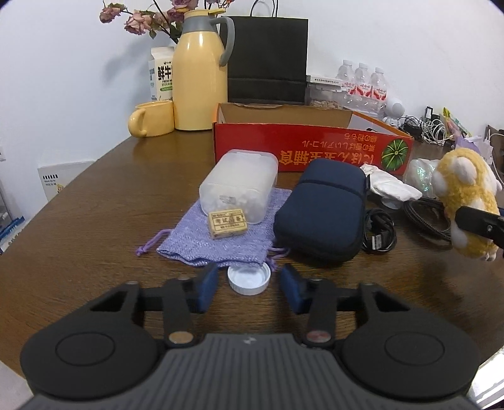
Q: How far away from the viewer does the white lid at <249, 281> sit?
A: Roughly 15.4 centimetres.
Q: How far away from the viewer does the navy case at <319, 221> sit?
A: Roughly 17.1 centimetres.
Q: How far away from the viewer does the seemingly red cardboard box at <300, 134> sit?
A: Roughly 29.5 centimetres.
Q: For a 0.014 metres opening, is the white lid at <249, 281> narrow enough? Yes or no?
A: No.
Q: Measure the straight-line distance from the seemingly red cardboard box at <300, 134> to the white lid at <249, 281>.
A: Roughly 21.5 centimetres.
